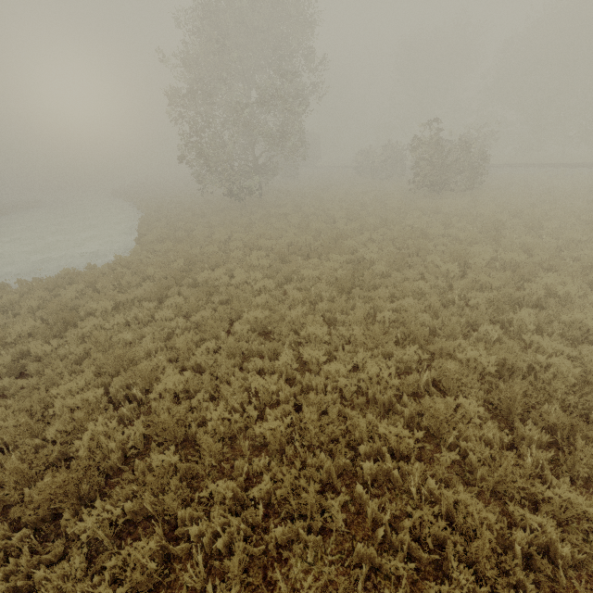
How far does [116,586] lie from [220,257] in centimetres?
1065

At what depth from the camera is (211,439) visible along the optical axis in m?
4.55

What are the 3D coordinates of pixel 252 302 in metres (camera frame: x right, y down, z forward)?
(-1.36, 0.19, 9.15)

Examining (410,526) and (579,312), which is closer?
(410,526)

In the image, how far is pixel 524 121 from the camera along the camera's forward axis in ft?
109

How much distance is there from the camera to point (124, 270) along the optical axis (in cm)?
1183

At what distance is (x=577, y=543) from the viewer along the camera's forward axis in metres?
3.22

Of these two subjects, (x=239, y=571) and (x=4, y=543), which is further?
(x=4, y=543)

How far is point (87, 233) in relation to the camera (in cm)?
2309

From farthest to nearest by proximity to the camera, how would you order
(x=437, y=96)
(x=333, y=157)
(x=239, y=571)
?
(x=333, y=157) > (x=437, y=96) > (x=239, y=571)

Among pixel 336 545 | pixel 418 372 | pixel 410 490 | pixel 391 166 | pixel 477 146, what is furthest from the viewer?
pixel 391 166

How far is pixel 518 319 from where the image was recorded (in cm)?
672

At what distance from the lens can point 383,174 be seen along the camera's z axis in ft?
103

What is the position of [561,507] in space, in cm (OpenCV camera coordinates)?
(336, 268, 377)

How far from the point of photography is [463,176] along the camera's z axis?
19.9m

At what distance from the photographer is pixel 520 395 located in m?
4.70

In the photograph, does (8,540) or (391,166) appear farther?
(391,166)

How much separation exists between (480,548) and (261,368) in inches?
172

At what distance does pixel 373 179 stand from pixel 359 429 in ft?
100

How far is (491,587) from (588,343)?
18.7ft
